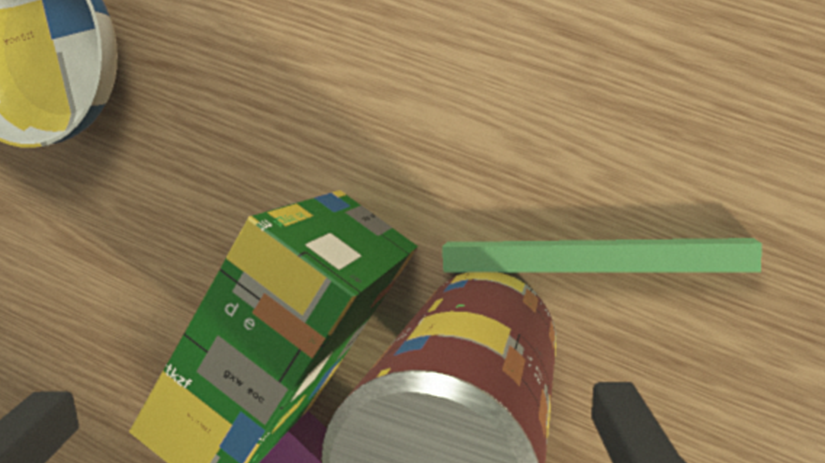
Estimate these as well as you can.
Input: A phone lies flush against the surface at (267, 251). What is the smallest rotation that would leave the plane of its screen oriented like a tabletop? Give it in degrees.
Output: 0 deg
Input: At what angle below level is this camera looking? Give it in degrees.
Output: 71 deg
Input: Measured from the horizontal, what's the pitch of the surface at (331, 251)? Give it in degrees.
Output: 90 deg
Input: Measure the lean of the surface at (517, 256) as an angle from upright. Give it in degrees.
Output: 90 deg
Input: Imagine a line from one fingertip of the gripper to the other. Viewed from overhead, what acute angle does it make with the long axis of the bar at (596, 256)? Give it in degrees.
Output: 3 deg
